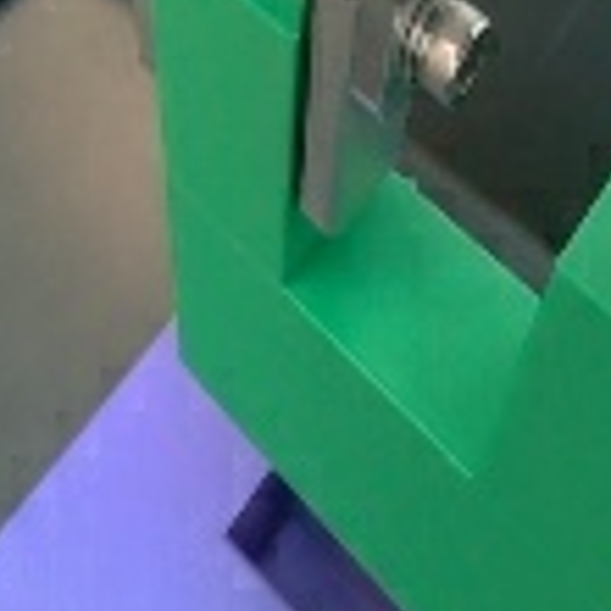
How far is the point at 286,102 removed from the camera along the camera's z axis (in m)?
0.131

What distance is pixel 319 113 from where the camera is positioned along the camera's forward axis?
5.13 inches

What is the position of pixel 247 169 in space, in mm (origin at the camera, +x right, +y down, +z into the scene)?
(-10, -18, 148)

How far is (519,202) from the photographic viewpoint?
431 mm

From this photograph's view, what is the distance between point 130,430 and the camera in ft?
1.067

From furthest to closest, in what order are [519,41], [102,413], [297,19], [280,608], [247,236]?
[519,41] > [102,413] > [280,608] > [247,236] > [297,19]

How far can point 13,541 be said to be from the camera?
0.306 m

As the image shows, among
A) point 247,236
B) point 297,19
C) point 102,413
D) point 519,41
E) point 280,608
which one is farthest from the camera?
point 519,41

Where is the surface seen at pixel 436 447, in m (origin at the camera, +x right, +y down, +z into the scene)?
(0.022, 0.018, 0.152)

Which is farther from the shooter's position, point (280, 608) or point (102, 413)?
point (102, 413)

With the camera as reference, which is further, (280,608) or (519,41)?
(519,41)

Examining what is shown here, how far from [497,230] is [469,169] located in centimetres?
2.7

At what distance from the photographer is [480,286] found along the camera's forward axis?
0.165 m

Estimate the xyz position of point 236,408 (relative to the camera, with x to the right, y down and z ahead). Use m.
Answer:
(-0.017, 0.018, 0.205)

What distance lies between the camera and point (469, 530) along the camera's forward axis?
15.9 cm

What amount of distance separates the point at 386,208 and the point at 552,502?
0.181 ft

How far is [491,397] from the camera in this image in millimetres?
155

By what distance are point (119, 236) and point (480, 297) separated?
0.972 feet

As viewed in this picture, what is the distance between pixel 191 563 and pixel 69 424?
11.0cm

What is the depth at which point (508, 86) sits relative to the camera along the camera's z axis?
415 mm

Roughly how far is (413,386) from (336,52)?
0.174 feet

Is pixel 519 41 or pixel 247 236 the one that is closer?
pixel 247 236

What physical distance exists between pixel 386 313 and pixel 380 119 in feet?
0.136
